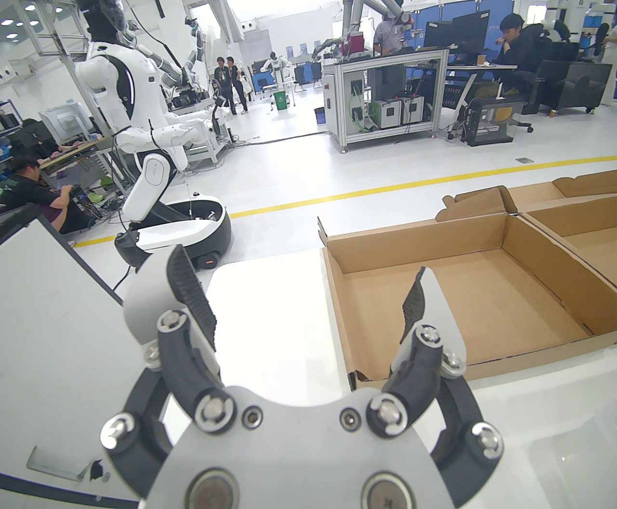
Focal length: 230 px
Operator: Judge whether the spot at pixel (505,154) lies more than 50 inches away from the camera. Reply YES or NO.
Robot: YES
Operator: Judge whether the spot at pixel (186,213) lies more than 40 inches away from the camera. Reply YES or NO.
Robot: YES
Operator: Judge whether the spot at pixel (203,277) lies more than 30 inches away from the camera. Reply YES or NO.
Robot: YES
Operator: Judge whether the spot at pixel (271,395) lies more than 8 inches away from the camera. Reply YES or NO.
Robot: YES
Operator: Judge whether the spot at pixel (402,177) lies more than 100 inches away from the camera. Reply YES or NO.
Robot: NO
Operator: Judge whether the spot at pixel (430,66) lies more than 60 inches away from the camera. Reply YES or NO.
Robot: YES
